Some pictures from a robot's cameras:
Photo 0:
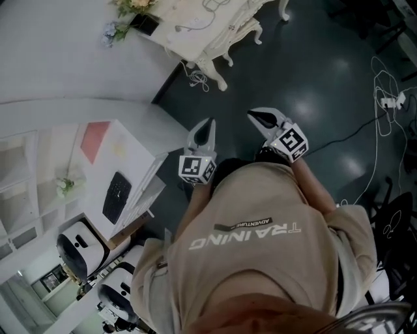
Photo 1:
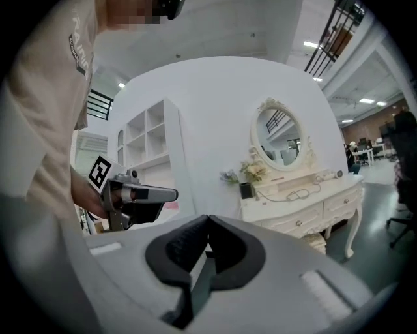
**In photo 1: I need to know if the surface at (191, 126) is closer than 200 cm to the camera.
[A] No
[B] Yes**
[B]

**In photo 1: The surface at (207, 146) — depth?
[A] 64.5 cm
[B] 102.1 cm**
[B]

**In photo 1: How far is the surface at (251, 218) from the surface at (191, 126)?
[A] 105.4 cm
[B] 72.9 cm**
[A]

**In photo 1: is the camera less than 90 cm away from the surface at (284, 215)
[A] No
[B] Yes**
[B]

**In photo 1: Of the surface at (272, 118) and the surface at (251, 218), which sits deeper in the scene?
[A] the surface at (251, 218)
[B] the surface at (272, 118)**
[B]

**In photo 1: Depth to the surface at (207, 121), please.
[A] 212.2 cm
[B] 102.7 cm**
[B]

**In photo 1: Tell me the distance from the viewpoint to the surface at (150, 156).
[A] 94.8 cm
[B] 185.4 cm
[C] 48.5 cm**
[A]

